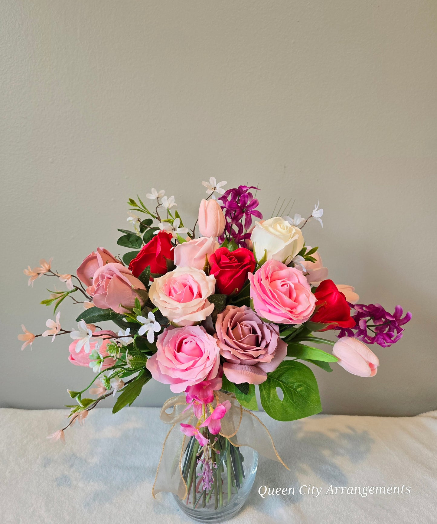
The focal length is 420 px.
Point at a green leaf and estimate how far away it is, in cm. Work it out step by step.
Pixel: (291, 391)
Endpoints: (262, 404), (316, 381)
Size in the image = √((316 − 262)² + (404 − 381)²) = 59 px
Actual size ≈ 6.8 cm
Depth = focal length × actual size / size in the image = 420 × 6.8 / 59 = 48.4 cm
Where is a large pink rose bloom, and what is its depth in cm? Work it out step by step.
Pixel: (248, 345)
Endpoints: (228, 305), (265, 379)
Size in the image = √((265 − 228)² + (379 − 305)²) = 83 px
Actual size ≈ 8.7 cm
Depth = focal length × actual size / size in the image = 420 × 8.7 / 83 = 44.0 cm
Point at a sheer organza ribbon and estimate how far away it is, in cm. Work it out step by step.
Pixel: (230, 430)
Endpoints: (159, 459), (260, 421)
Size in the image = √((260 − 159)² + (459 − 421)²) = 108 px
Actual size ≈ 14.1 cm
Depth = focal length × actual size / size in the image = 420 × 14.1 / 108 = 54.8 cm
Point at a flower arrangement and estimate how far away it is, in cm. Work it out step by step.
Pixel: (213, 328)
Endpoints: (24, 328), (399, 338)
Size in the image = √((399 − 24)² + (338 − 328)²) = 375 px
Actual size ≈ 41.5 cm
Depth = focal length × actual size / size in the image = 420 × 41.5 / 375 = 46.5 cm
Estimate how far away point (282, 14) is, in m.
0.59
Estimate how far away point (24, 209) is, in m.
0.65
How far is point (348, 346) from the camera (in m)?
0.46
